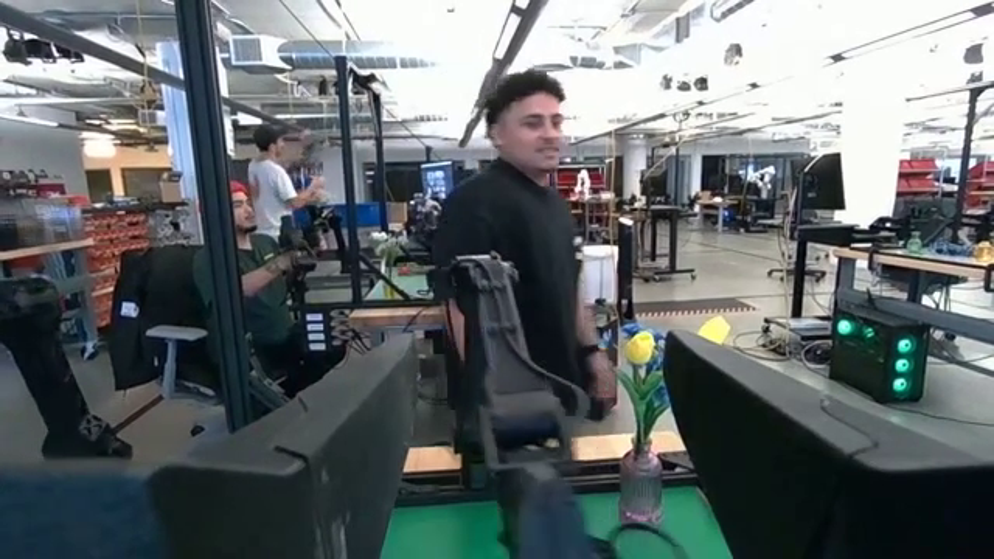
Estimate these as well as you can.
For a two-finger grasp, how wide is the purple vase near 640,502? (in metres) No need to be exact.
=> 0.06 m
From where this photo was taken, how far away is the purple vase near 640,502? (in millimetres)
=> 745 mm
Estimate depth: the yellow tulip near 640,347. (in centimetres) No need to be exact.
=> 65 cm
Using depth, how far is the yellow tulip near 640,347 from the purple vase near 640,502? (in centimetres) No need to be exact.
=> 26 cm
